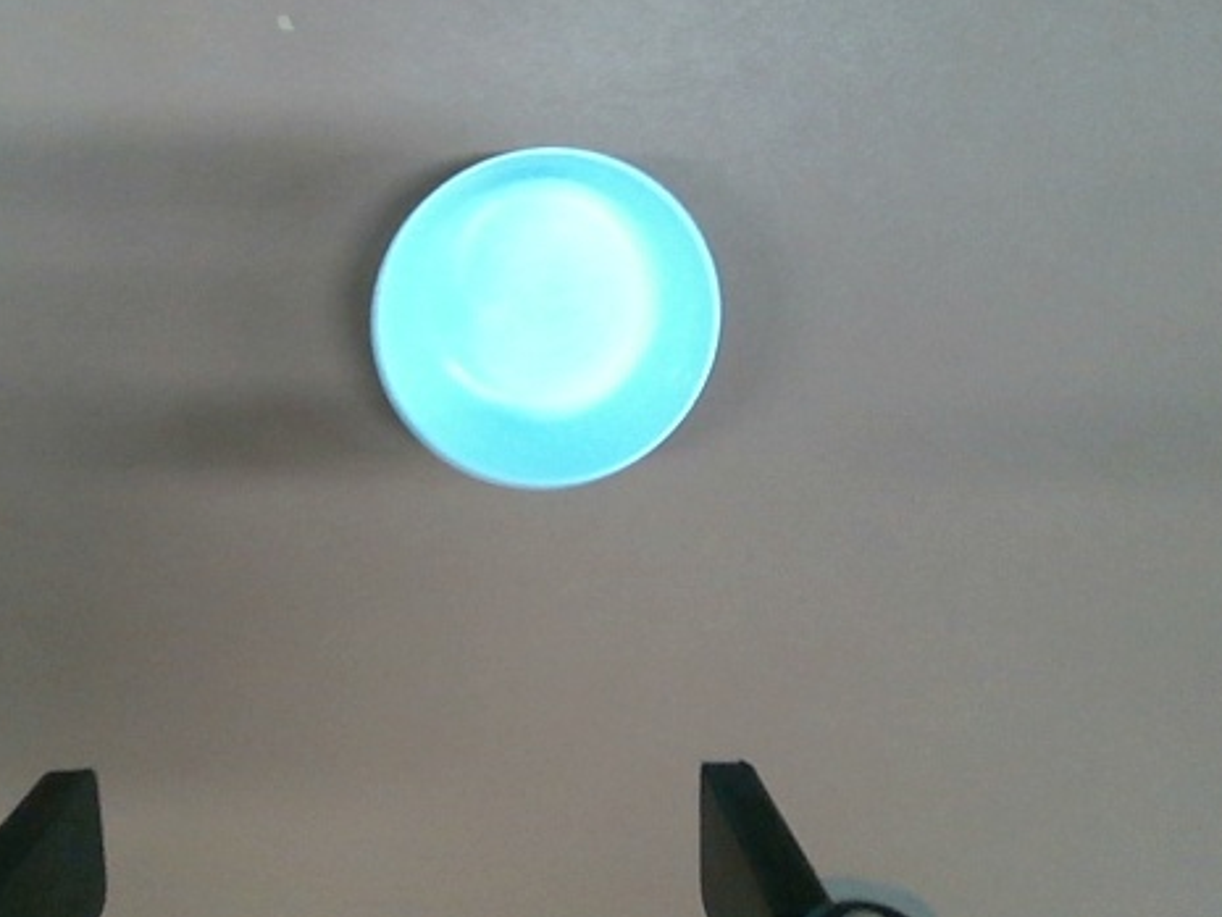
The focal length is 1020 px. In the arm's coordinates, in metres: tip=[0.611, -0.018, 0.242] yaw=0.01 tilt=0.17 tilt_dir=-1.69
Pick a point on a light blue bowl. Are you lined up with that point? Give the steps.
Light blue bowl: at (547, 290)
Where the gripper would land: (447, 399)
Error right in the picture ≈ 0.038 m
Error up in the picture ≈ 0.041 m
Picture right, in the arm's axes = (cos(yaw), sin(yaw)) = (cos(0.01), sin(0.01)) = (1.000, 0.010)
Picture up, in the arm's axes = (-sin(yaw), cos(yaw)) = (-0.010, 1.000)
Move = error right × picture right + error up × picture up = 0.038 × (1.000, 0.010) + 0.041 × (-0.010, 1.000) = (0.038, 0.041) m
New position = tip + move = (0.611, -0.018) + (0.038, 0.041) = (0.649, 0.023) m
Length of the move = √(0.038² + 0.041²) = 0.056 m
Lined up (within 0.02 m)? 0.056 ≥ 0.02, so no
